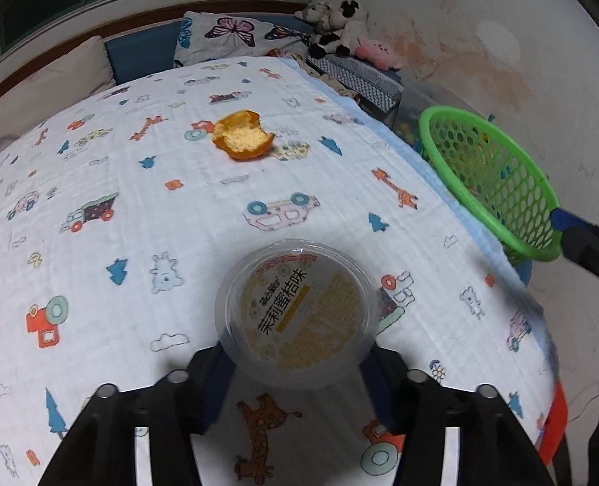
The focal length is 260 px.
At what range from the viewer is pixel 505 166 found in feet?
1.08

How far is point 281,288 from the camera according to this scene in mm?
108

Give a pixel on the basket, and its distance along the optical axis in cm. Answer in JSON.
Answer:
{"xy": [487, 189], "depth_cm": 38.1}

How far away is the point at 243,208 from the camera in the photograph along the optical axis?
0.17 m

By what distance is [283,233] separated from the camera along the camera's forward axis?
0.539ft

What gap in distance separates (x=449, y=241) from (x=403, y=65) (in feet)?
3.70

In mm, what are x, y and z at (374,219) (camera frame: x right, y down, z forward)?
(56, -18, 186)

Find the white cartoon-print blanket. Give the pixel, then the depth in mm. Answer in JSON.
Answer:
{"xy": [129, 239], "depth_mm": 143}

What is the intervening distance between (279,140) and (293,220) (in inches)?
3.85

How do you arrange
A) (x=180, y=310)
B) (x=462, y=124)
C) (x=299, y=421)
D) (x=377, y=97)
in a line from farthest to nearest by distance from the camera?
(x=377, y=97), (x=462, y=124), (x=180, y=310), (x=299, y=421)

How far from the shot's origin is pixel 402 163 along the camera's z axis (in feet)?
0.79

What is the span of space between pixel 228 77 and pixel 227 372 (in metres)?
0.38

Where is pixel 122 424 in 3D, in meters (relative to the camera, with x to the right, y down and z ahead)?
(-0.054, 0.054, 0.049)

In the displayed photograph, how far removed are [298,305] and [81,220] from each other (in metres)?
0.18

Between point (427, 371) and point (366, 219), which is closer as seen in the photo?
point (427, 371)

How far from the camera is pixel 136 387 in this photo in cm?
9.5

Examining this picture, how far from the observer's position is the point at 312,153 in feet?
0.72

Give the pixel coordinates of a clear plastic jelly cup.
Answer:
(298, 313)

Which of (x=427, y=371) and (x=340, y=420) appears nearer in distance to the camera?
(x=340, y=420)

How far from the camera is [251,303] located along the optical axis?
4.13 inches
